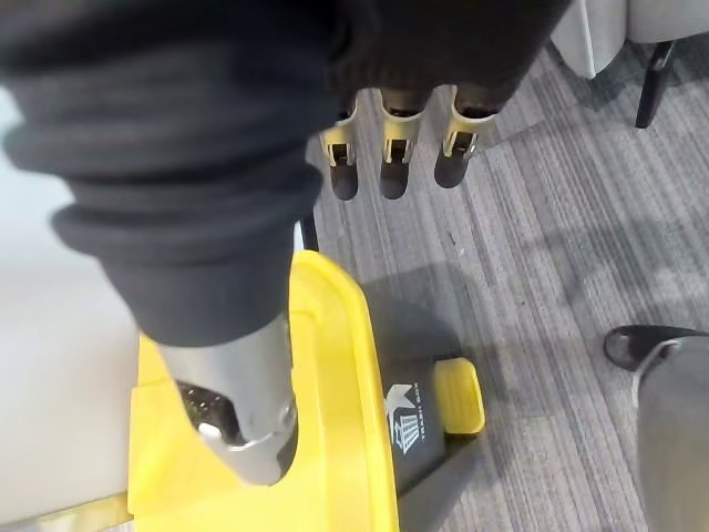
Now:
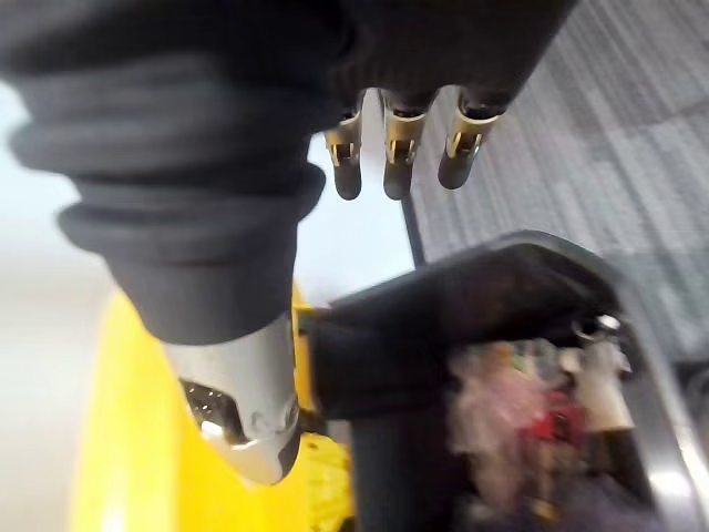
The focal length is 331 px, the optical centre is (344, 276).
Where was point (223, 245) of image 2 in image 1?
on the gripper
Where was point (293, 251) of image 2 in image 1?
on the gripper
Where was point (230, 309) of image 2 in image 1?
on the gripper
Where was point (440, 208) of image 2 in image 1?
[330, 207]
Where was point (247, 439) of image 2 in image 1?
on the gripper
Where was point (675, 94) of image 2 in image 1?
[506, 121]
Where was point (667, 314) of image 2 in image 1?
[483, 307]
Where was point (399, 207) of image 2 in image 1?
hidden
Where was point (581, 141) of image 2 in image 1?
hidden
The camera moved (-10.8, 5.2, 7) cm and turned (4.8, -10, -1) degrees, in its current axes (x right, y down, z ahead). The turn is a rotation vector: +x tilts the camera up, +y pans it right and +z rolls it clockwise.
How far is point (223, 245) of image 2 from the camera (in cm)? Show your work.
In image 1: it moves with the camera, so can't triangulate
Depth by eye: about 5.2 cm
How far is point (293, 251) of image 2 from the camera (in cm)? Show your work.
In image 1: it moves with the camera, so can't triangulate
Depth by eye: about 7.0 cm
